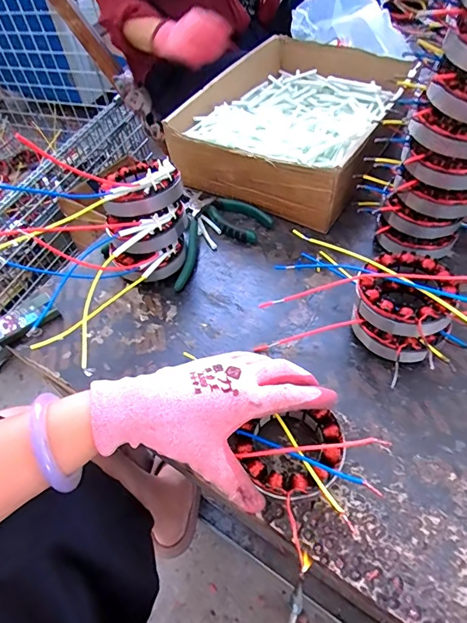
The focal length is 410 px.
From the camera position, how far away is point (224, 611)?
73.7cm

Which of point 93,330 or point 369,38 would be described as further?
point 369,38

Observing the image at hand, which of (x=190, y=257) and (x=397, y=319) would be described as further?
(x=190, y=257)

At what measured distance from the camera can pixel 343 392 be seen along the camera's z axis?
0.376 meters

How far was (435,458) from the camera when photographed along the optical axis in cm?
33.5

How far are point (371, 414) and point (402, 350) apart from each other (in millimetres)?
63

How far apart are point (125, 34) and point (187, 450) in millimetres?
849

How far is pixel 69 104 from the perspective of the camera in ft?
4.237

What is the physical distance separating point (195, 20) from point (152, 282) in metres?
0.518

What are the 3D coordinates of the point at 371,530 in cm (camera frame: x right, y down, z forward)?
(10.3, 16.2, 30.6)

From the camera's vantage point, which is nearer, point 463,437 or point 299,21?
point 463,437

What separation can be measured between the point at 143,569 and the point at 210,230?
39.1cm

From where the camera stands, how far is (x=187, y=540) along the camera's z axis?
0.664 m

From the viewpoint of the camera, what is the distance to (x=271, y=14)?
3.280 ft

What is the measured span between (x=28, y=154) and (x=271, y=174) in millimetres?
1283

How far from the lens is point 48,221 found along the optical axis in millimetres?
1033

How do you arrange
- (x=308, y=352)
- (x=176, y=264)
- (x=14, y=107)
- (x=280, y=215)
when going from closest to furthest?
1. (x=308, y=352)
2. (x=176, y=264)
3. (x=280, y=215)
4. (x=14, y=107)

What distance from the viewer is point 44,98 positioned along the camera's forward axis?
1343 millimetres

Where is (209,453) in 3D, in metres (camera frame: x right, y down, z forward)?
(-0.017, 0.100, 0.290)

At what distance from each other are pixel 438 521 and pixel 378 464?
0.055 meters

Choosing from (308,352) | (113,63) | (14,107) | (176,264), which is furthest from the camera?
(14,107)

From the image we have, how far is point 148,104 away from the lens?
3.355ft

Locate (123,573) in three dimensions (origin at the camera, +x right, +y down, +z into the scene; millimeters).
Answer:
(-109, 259, 409)
